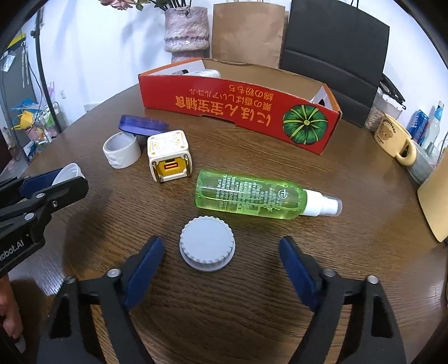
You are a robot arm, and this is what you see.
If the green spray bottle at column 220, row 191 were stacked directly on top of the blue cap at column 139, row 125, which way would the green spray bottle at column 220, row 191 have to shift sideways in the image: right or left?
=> Left
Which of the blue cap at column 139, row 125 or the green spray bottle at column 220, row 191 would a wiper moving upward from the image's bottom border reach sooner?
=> The green spray bottle
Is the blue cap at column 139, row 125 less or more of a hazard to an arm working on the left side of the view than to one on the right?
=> More
